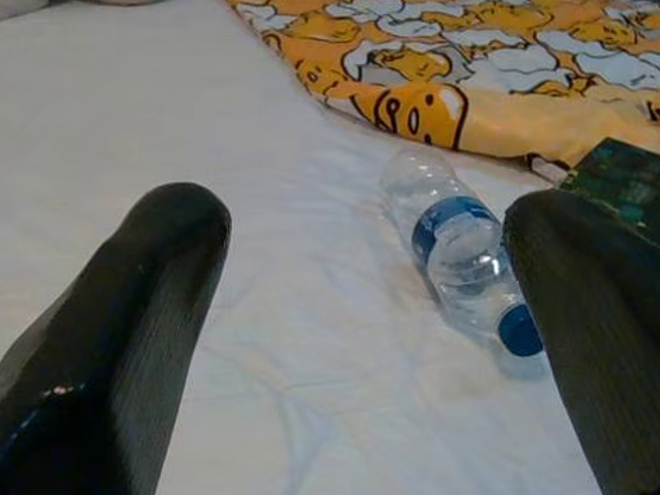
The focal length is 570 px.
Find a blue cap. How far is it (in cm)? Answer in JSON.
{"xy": [518, 330], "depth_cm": 32.9}
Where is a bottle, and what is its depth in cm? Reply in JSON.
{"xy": [452, 232], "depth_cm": 38.5}
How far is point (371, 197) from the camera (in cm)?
51.1
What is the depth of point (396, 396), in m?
0.333
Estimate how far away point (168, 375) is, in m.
0.080
